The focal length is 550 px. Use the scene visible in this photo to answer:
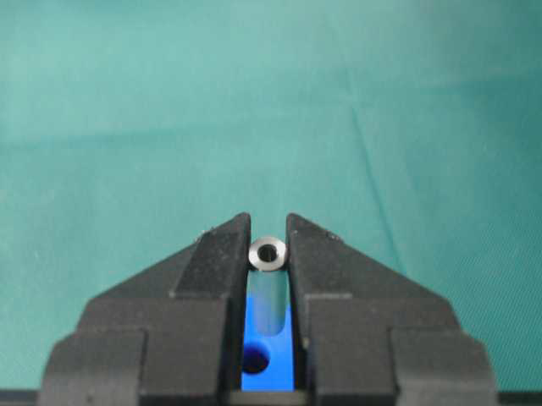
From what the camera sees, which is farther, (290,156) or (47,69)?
(47,69)

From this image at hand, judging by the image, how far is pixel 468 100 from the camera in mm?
346

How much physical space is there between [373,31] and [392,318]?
0.328 m

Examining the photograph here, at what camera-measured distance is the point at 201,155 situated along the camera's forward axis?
32.5 centimetres

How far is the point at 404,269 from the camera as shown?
284 millimetres

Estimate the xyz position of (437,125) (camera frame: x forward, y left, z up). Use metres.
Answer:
(0.335, -0.103, 0.052)

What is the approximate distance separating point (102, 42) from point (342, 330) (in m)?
0.343

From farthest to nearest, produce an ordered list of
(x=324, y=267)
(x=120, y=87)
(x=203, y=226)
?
(x=120, y=87) → (x=203, y=226) → (x=324, y=267)

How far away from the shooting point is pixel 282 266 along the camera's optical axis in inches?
5.47

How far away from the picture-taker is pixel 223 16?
1.280 feet

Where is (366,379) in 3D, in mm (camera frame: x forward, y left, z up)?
(79, -14, -24)

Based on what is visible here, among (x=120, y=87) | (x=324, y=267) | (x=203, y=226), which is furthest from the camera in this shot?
(x=120, y=87)

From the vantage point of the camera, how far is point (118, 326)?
3.34 inches

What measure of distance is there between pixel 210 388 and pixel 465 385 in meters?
0.037

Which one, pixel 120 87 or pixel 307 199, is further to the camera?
pixel 120 87

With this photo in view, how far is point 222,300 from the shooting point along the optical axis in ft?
0.316

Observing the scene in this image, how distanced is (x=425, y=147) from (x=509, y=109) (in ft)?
0.209

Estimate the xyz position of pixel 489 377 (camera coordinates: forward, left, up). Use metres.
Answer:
(0.080, -0.032, -0.024)

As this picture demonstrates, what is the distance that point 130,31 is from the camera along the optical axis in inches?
15.05

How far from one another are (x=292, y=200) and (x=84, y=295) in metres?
0.121

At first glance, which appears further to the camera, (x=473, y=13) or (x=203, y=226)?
(x=473, y=13)

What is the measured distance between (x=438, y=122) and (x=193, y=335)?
28.7cm

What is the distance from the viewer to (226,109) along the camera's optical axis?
1.127 ft
